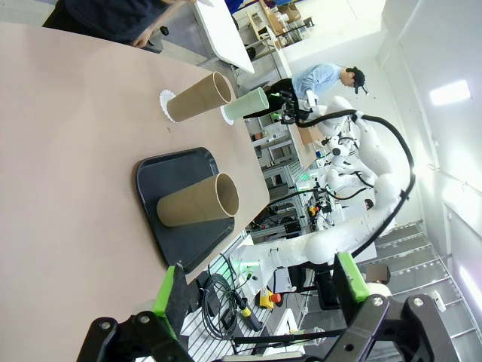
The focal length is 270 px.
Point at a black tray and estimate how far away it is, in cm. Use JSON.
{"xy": [186, 244], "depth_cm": 61.3}
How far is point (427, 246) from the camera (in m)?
4.45
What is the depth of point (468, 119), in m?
2.49
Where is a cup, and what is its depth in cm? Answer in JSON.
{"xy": [208, 200], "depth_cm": 48.9}
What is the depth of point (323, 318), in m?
3.80
